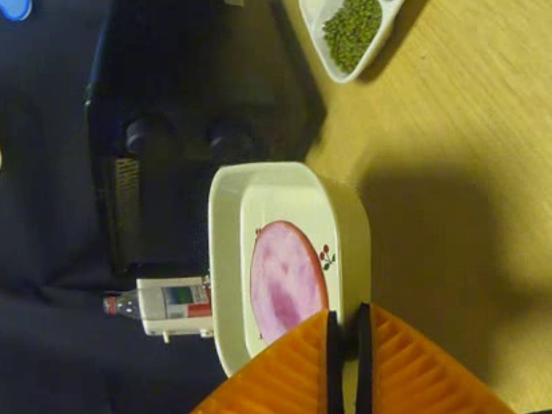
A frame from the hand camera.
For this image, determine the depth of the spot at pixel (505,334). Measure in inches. 6.8 inches
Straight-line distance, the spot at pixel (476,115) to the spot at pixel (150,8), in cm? 31.9 centimeters
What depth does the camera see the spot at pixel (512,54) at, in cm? 15.3 centimeters
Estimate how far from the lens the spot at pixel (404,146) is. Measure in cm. 24.1 centimeters
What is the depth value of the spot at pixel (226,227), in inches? 10.4 inches
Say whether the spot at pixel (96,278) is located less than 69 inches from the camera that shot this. yes
